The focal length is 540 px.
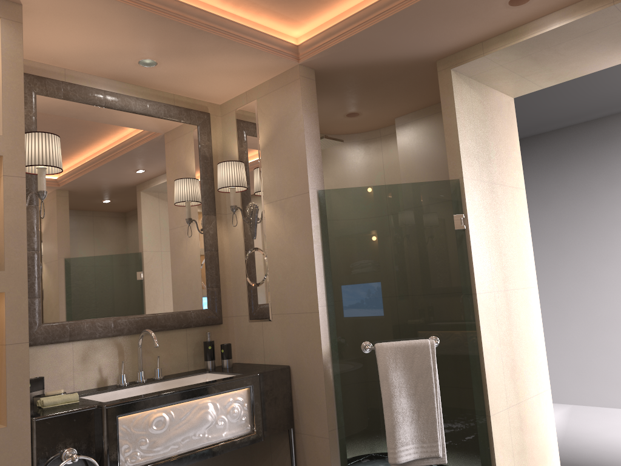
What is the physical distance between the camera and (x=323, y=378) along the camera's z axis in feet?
9.13

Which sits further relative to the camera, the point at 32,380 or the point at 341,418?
the point at 341,418

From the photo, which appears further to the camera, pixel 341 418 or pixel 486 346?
pixel 341 418

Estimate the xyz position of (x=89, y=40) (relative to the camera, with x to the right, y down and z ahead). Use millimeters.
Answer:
(-1039, -905, 2528)

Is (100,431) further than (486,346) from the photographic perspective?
No

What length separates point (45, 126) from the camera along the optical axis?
2667mm

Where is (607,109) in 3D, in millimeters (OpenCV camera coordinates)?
(2630, -1093, 4765)

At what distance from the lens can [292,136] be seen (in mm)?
2994

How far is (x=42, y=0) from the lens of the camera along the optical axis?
2.18 meters

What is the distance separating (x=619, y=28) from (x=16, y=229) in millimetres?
2910

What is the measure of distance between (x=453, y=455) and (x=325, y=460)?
341cm

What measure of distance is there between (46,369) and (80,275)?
0.47 m

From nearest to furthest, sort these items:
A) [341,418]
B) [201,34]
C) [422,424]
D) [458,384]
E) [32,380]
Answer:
[32,380] < [201,34] < [422,424] < [341,418] < [458,384]

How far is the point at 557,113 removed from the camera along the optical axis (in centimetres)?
477

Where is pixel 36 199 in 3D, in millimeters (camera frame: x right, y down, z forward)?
(-1312, -158, 2576)

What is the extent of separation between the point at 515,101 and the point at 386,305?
276 cm

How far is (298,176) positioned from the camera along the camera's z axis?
295 cm

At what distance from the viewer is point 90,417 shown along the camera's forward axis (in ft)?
7.10

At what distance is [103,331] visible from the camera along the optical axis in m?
2.71

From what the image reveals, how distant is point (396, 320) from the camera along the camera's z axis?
6.15 metres

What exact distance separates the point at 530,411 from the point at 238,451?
67.6 inches

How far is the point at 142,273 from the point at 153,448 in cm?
96

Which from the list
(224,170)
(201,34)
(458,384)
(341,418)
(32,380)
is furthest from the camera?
(458,384)
